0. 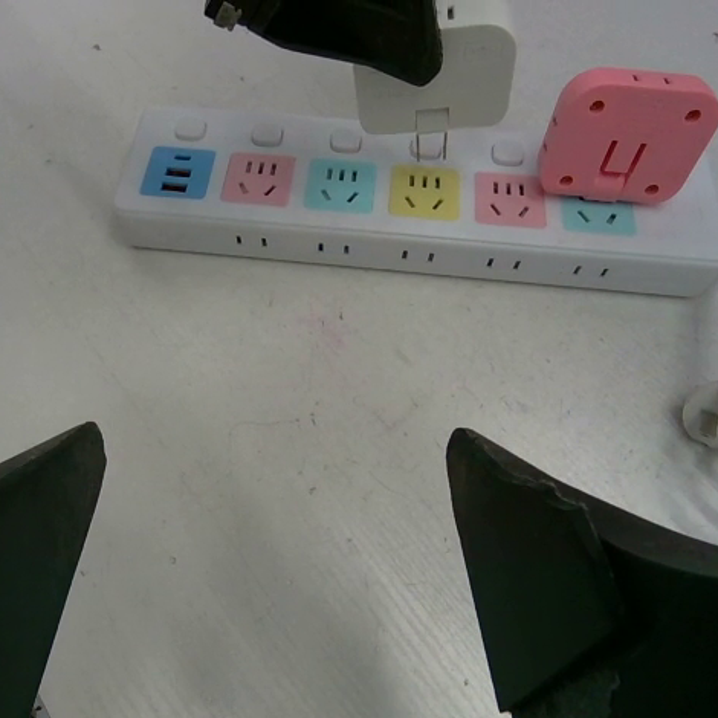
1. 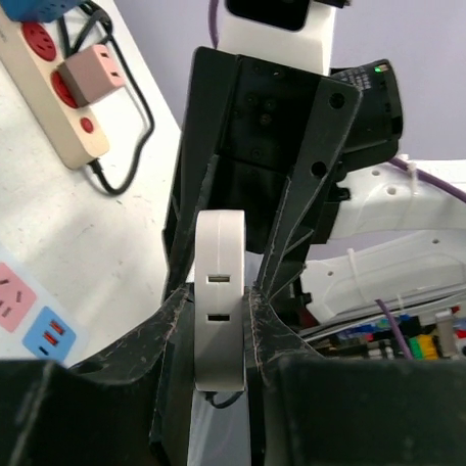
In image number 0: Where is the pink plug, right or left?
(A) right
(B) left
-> (A)
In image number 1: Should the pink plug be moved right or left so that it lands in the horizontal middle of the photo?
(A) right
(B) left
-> (A)
